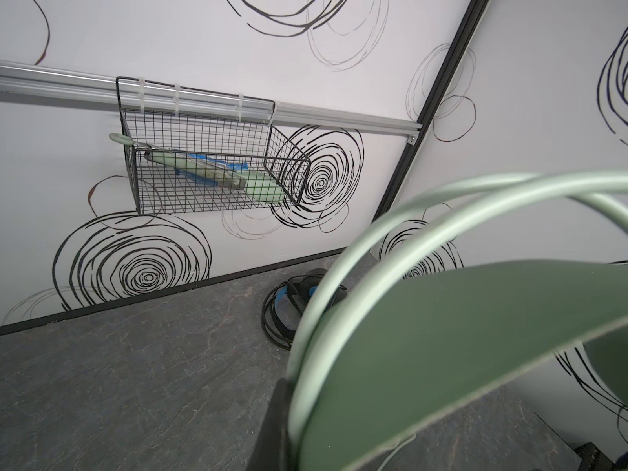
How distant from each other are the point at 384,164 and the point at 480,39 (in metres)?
0.36

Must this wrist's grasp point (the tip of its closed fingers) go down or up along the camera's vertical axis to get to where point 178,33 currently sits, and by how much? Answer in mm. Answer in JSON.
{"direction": "up", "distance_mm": 345}

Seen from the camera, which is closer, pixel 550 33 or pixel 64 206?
pixel 64 206

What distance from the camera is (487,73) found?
27.82 inches

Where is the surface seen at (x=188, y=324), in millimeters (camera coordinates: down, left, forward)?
(186, 282, 565)

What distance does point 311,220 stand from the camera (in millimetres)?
830

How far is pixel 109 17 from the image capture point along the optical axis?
0.35 metres

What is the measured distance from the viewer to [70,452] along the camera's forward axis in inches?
14.09

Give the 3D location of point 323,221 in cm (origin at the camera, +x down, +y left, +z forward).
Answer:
(-4.0, -2.6, 86.2)

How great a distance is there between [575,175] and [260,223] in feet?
2.24

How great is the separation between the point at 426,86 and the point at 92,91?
785mm

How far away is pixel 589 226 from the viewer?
59.3 cm

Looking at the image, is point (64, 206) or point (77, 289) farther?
point (77, 289)

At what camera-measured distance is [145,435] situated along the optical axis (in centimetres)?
39.9

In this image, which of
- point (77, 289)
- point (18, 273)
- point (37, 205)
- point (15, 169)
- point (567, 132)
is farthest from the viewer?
point (567, 132)

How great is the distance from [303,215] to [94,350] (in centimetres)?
56.9

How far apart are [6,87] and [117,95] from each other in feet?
0.39

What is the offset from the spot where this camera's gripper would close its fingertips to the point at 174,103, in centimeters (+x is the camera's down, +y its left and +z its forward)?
(-25.3, 22.2, 32.2)

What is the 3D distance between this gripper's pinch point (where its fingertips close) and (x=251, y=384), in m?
0.49

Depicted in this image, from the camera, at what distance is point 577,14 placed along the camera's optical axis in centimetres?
57.6

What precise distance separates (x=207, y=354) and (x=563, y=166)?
2.808ft

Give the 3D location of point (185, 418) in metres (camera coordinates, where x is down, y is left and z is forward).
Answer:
(0.294, 0.221, 0.432)

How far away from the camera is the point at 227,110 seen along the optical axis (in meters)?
0.47

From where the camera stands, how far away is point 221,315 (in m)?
0.61

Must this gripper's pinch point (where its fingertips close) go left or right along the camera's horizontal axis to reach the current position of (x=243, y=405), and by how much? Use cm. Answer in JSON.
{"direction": "left", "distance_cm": 12.6}

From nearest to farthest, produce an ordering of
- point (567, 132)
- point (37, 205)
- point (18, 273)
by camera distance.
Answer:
point (37, 205), point (18, 273), point (567, 132)
